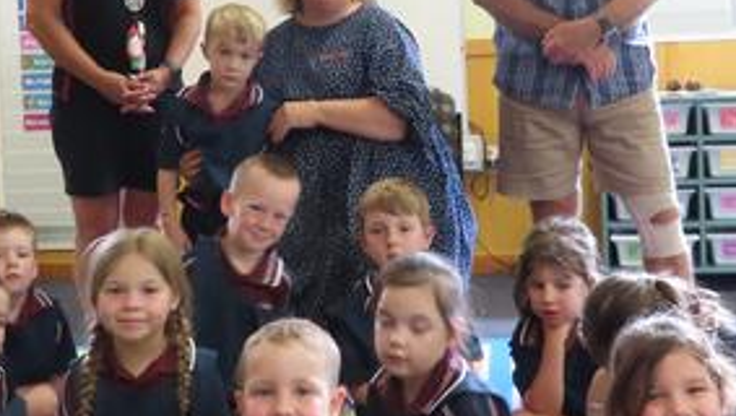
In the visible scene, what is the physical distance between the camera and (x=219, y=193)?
2971mm

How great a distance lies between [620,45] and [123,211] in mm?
1279

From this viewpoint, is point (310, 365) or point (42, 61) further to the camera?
point (42, 61)

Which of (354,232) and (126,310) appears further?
(354,232)

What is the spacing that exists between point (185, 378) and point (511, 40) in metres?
1.32

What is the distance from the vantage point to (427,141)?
2965 millimetres

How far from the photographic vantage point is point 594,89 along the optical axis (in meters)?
3.06

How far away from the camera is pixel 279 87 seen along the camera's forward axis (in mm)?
3001

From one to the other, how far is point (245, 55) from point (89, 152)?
519 millimetres

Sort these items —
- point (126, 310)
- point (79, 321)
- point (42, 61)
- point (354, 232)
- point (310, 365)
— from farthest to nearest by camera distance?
1. point (42, 61)
2. point (79, 321)
3. point (354, 232)
4. point (126, 310)
5. point (310, 365)

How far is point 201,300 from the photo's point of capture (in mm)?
2741

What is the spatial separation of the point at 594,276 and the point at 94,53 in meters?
1.38

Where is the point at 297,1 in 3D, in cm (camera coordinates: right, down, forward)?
(-16, -47, 304)

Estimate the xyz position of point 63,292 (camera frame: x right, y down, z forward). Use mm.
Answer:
(-1260, 352, 5547)

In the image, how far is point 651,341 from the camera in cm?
171

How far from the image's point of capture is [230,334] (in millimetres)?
2717

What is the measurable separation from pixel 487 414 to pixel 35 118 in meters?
4.25

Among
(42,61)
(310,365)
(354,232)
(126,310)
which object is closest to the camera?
(310,365)

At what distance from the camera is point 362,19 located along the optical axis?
2.97 meters

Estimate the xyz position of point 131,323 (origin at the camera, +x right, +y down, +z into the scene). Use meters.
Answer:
(-0.39, 0.19, 2.23)

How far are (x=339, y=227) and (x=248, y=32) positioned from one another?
473mm

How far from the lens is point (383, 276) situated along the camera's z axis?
2.16m

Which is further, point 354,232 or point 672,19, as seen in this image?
point 672,19
